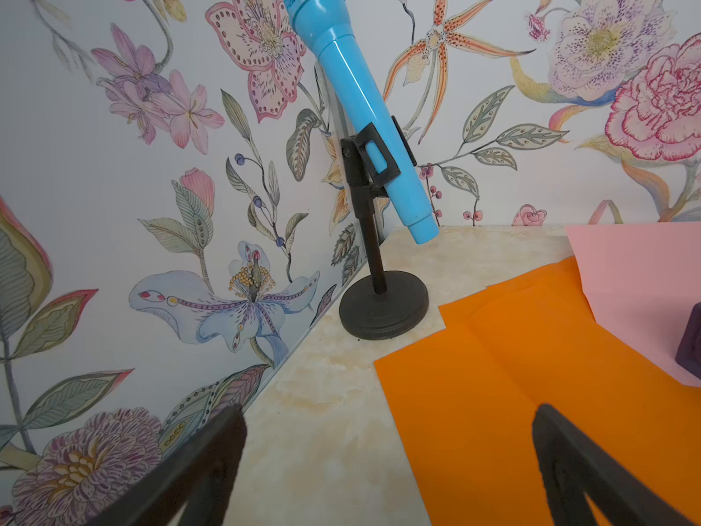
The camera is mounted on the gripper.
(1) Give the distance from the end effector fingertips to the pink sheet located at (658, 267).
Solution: 37.4 centimeters.
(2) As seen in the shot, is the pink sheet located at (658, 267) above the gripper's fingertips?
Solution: Yes.
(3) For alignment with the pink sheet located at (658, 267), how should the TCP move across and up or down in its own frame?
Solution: Right 29.5 centimeters, down 6.8 centimeters.
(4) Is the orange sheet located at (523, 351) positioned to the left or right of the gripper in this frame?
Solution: Right.
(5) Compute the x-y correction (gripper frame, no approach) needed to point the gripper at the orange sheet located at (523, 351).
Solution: Right 12.0 centimeters, down 10.2 centimeters.
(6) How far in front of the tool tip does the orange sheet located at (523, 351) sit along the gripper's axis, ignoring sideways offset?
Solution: 13.7 centimeters.
